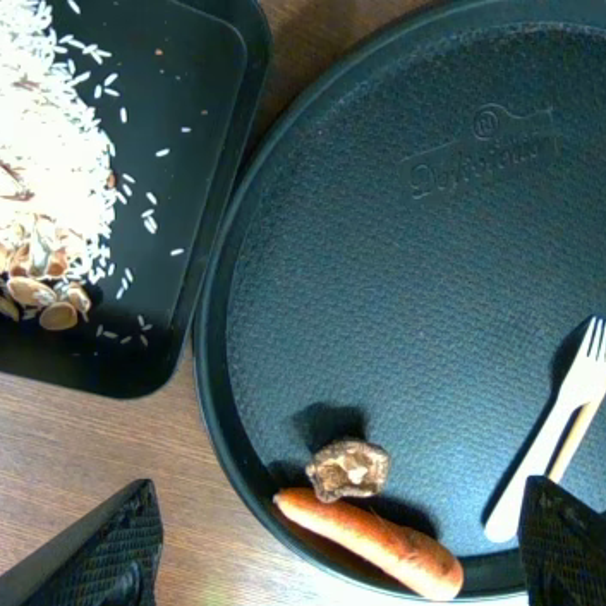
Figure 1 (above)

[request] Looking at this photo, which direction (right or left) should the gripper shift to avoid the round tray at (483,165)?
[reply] left
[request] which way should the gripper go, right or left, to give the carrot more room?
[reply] left
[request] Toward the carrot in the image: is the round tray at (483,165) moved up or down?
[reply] down
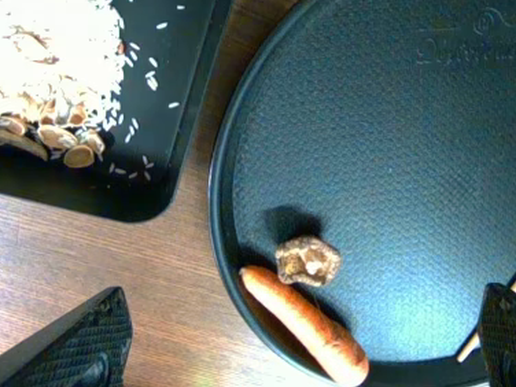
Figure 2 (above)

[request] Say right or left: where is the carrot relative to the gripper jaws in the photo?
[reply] right
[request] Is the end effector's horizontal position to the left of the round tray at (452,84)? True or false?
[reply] True
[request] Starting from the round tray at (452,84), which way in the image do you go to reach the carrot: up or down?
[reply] down
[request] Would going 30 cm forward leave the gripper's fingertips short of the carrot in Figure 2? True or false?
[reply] False
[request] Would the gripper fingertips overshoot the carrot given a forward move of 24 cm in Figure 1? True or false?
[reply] True
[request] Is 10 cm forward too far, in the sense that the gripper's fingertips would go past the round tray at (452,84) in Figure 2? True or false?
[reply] False
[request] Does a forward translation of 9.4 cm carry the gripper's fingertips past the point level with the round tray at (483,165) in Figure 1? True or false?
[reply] False
